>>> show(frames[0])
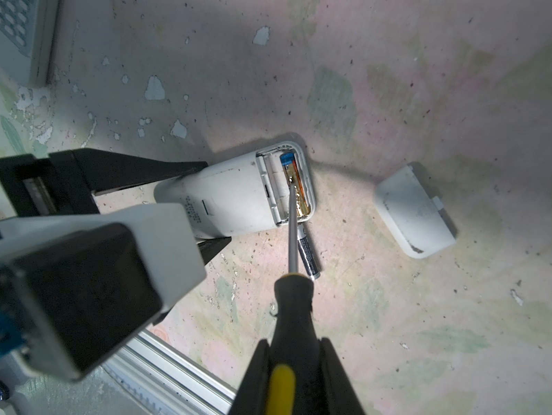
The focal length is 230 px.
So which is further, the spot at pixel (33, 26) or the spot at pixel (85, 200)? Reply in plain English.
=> The spot at pixel (33, 26) is further.
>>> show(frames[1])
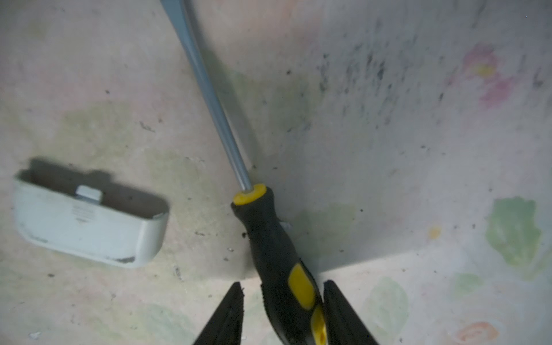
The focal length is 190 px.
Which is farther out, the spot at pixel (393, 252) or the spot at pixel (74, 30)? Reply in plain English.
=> That's the spot at pixel (393, 252).
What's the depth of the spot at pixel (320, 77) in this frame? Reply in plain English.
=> The spot at pixel (320, 77) sits about 0.075 meters away.
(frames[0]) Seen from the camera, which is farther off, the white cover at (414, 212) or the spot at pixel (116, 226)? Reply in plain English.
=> That would be the white cover at (414, 212).
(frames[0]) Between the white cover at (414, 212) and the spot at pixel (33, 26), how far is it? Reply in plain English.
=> 0.331 meters or so.
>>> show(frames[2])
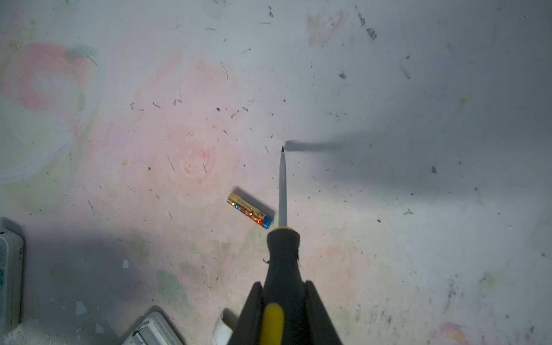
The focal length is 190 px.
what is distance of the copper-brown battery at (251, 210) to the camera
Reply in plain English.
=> I'd estimate 0.170 meters.
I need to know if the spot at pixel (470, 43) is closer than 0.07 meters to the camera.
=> no
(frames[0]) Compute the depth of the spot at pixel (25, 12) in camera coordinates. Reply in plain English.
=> Depth: 0.216 meters.
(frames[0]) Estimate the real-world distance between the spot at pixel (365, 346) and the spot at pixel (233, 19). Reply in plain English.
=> About 0.249 meters, straight-line.
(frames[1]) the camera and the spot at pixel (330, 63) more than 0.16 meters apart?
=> no
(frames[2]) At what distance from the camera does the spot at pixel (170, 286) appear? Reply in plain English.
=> 0.203 meters.
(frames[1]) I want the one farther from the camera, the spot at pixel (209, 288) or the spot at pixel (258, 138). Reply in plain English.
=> The more distant is the spot at pixel (209, 288).
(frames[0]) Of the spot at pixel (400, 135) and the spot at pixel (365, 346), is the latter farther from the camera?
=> yes
